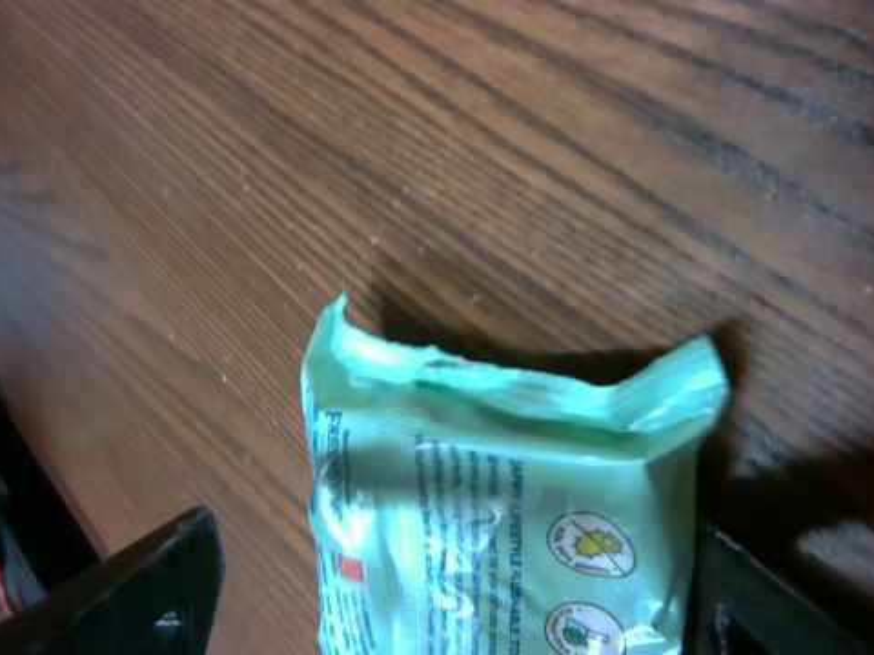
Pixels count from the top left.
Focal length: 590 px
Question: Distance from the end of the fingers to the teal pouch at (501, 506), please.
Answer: 0.011 meters

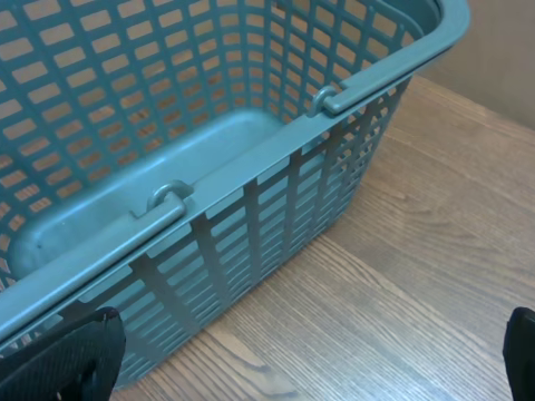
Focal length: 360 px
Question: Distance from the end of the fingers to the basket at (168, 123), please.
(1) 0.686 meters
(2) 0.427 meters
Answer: (2) 0.427 meters

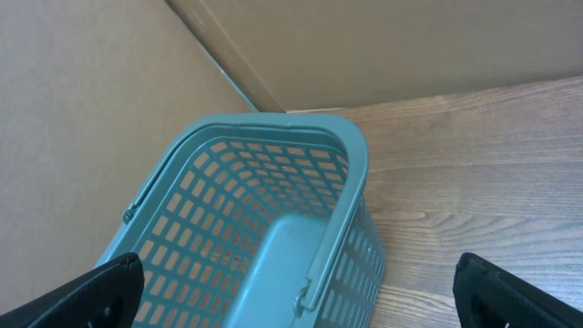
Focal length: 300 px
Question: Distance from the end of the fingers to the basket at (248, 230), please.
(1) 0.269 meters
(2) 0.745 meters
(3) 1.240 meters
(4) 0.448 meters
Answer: (4) 0.448 meters

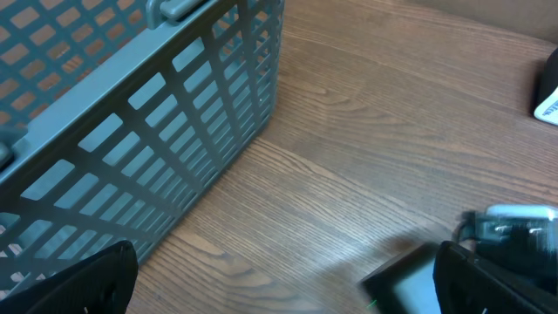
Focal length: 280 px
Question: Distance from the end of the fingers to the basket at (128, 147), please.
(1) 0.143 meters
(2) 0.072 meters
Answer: (1) 0.143 meters

